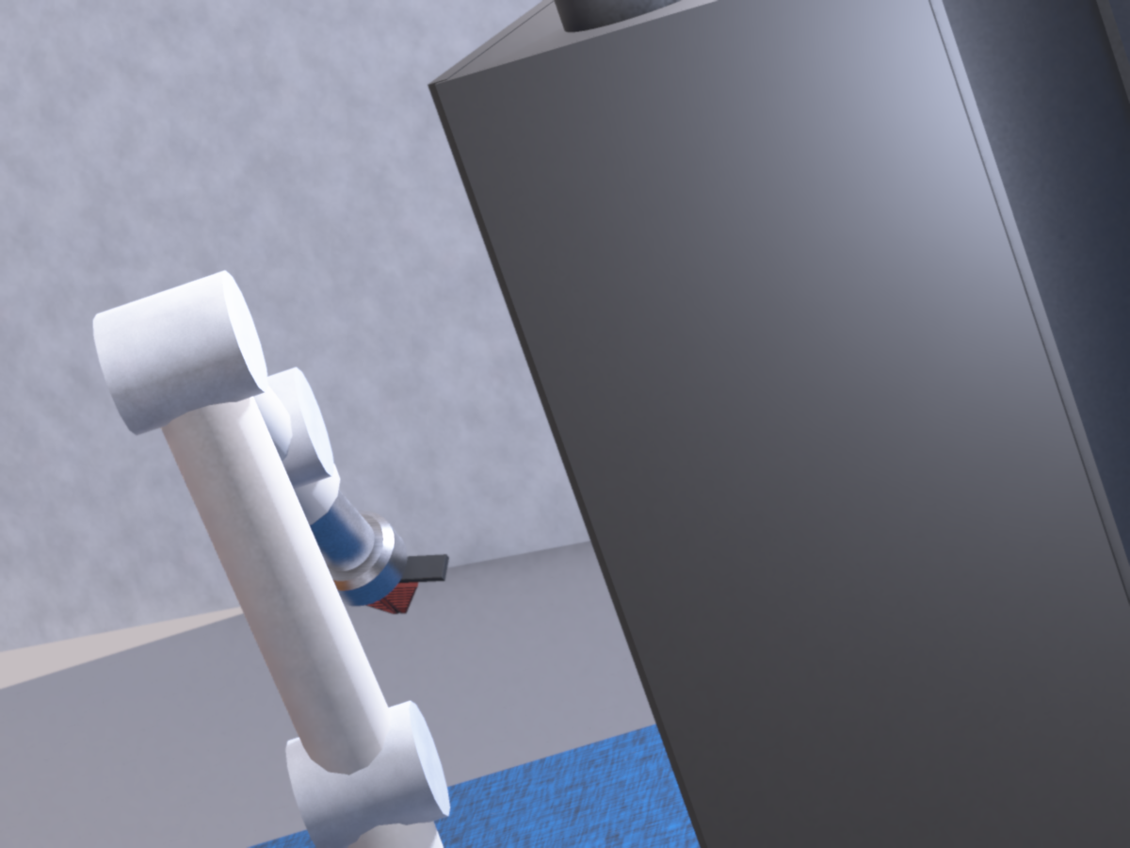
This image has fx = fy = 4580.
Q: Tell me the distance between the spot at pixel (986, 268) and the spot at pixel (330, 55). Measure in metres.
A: 4.86 m
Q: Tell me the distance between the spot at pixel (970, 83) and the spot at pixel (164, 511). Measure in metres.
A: 5.37 m
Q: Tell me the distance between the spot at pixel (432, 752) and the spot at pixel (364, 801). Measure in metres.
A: 0.07 m
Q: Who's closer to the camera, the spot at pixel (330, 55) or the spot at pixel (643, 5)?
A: the spot at pixel (643, 5)
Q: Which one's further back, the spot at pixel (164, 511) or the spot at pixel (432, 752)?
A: the spot at pixel (164, 511)
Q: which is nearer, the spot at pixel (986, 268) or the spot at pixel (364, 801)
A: the spot at pixel (986, 268)
